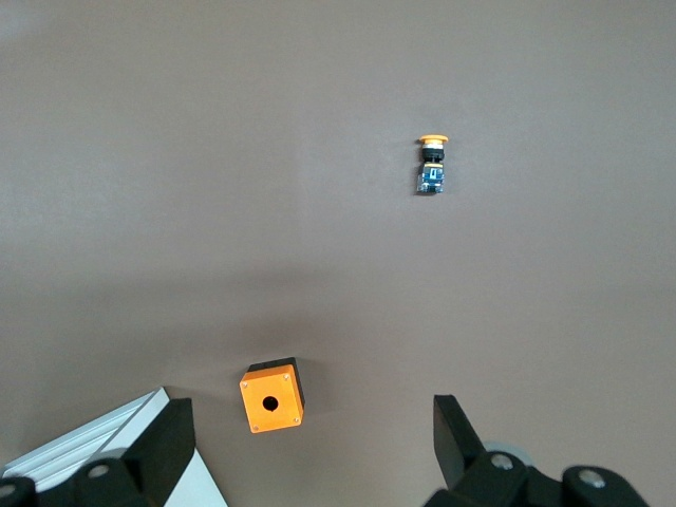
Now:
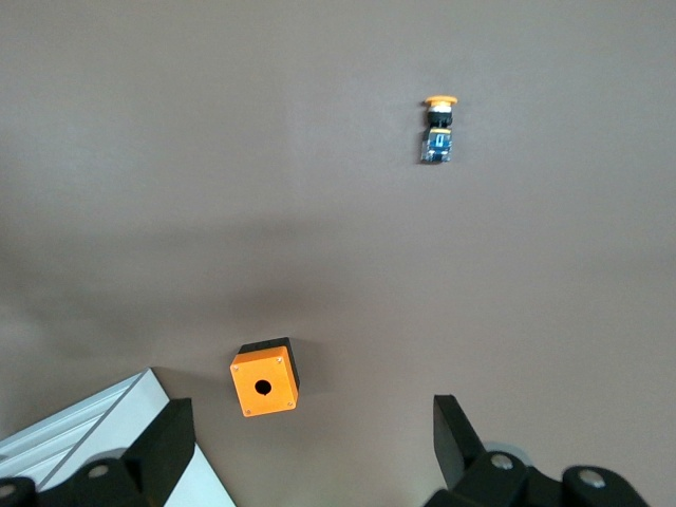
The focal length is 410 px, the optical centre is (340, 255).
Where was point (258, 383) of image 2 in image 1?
[265, 400]
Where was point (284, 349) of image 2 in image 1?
[291, 367]
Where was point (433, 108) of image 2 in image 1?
[427, 145]
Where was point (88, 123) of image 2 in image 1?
[117, 159]
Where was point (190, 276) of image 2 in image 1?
[204, 298]
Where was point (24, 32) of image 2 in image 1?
[68, 82]
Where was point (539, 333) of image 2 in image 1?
[532, 353]
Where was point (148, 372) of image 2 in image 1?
[160, 390]
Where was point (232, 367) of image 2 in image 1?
[242, 383]
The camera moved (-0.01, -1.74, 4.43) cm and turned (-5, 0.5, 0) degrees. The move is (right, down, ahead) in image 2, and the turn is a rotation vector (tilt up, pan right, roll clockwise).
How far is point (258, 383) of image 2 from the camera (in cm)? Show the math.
In image 1: (265, 400)
Lens distortion: small
With the camera's turn undone = (265, 400) rotated by (5, -0.5, 0) degrees = (263, 361)
Shift in y = 361 − 383 = -22 px
Pixels from centre = 361 − 255 = 106 px
Depth = (focal length × move down − pixels from centre × move ahead) / shift = (410 × (-1.74) − 106 × 4.43) / (-22) = (-713.4 − 469.58) / (-22) = -1182.98 / (-22) = 53.8 cm
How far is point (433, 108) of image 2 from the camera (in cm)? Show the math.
In image 1: (427, 145)
Lens distortion: small
With the camera's turn undone = (427, 145) rotated by (5, -0.5, 0) degrees = (426, 106)
Shift in x = 426 − 433 = -7 px, too small to triangulate
Estimated depth ≈ 49.5 cm
